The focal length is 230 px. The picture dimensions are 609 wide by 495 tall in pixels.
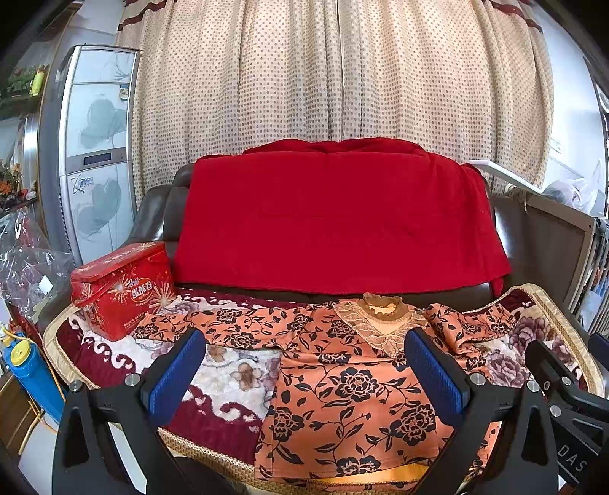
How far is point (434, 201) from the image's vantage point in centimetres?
66.7

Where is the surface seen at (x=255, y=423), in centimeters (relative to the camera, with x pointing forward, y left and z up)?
(31.7, 8.3, -27.4)

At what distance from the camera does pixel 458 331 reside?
0.433 meters

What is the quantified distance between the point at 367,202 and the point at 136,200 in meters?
1.258

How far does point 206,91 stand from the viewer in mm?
865

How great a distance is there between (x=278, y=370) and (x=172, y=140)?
1212 millimetres

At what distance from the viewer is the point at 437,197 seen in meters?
0.667

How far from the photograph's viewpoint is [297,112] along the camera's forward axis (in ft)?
2.879

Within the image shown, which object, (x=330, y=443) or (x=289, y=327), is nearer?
(x=330, y=443)

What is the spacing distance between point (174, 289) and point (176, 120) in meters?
0.902

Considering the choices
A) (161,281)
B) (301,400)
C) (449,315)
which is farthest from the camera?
(161,281)

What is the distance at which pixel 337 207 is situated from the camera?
0.735m

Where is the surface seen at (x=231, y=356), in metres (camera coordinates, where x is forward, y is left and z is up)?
(0.455, 0.157, -0.205)

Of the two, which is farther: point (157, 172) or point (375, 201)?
point (157, 172)

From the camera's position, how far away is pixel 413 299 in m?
0.630

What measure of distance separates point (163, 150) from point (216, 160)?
454 mm

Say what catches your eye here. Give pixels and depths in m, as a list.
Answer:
- red tin (122, 288): 0.482 m
- flowered cover (228, 377): 0.402 m
- dark sofa (156, 213): 0.958 m
- red blanket (335, 217): 0.729 m

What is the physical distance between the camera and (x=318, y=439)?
0.927 ft
